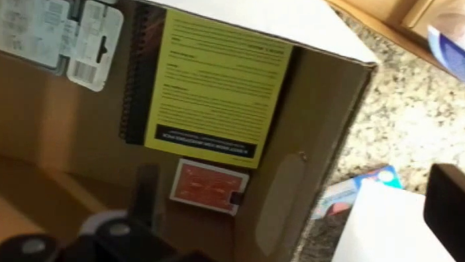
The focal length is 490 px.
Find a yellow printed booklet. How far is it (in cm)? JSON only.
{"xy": [217, 89], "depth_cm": 54.5}
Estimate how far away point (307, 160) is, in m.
0.392
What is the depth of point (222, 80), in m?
0.539
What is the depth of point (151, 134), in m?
0.576
